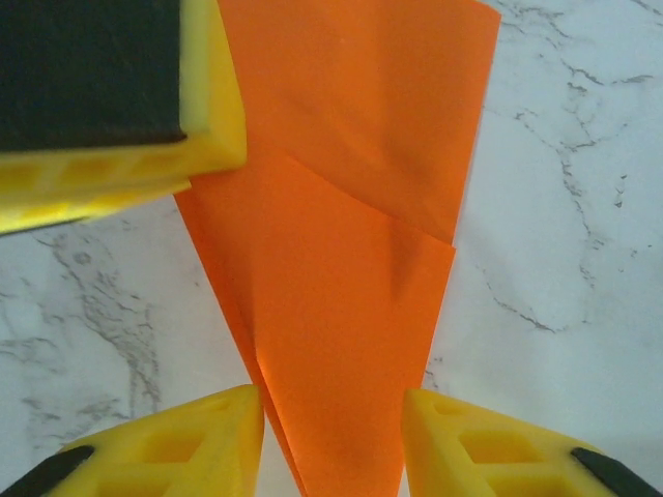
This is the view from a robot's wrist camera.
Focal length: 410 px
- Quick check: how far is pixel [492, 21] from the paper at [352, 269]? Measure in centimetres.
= 11.3
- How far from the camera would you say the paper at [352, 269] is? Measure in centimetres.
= 11.9
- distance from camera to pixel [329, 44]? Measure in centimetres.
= 14.4
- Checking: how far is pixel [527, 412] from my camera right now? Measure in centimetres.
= 11.2
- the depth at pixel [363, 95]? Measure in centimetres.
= 13.9
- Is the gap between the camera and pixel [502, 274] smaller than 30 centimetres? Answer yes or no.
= Yes.
